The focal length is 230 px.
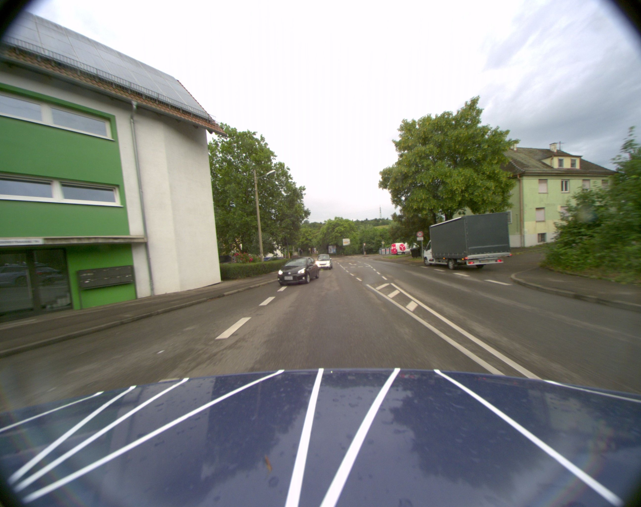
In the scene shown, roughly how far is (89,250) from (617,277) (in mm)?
18691

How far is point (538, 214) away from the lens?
22767 mm

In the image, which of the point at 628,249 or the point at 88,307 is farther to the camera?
the point at 88,307

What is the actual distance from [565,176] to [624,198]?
23.6m

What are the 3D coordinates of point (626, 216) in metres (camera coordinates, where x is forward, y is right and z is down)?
(6.83, 9.32, -1.13)

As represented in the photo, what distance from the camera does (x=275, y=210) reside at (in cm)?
3207

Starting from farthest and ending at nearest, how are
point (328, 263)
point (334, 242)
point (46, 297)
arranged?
point (334, 242) > point (328, 263) > point (46, 297)

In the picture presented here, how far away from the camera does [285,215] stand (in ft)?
88.2

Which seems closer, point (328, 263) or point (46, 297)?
point (46, 297)

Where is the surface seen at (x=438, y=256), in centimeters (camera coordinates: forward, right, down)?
(1648, 870, 23)

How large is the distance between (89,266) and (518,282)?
16.9m

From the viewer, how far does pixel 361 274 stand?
642 inches

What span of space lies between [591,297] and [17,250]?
656 inches

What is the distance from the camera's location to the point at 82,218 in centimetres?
867

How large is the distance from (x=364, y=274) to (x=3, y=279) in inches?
676

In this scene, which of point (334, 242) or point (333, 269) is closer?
point (333, 269)

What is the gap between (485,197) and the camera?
54.8ft

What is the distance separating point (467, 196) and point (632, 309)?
14.3m

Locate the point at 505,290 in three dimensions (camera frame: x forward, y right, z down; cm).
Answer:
(825, 684, 136)

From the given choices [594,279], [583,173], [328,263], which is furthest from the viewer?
[583,173]

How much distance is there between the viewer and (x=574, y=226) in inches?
401

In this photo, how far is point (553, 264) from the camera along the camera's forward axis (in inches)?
434

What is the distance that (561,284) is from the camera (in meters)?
7.94
